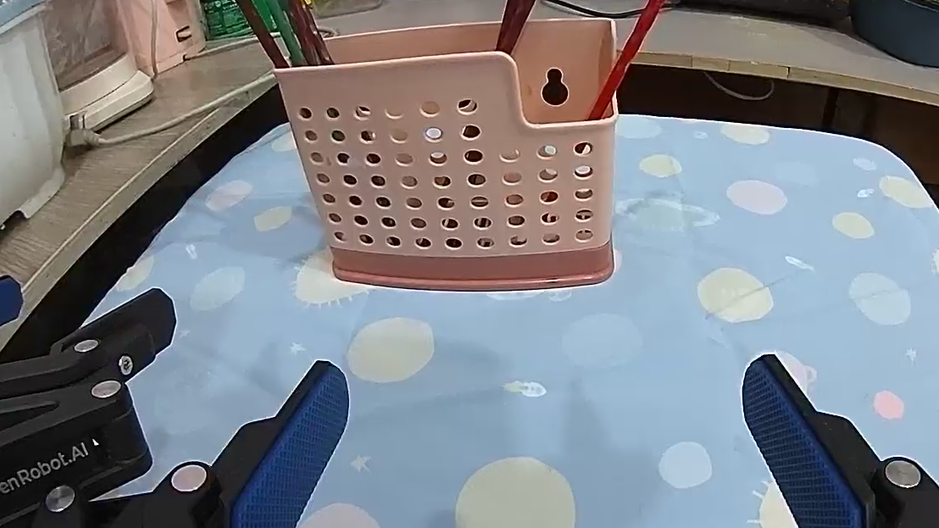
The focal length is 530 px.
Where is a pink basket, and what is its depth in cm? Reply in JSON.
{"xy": [452, 165], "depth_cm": 27.1}
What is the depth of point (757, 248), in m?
0.334
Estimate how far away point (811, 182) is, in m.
0.397
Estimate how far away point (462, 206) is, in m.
0.286
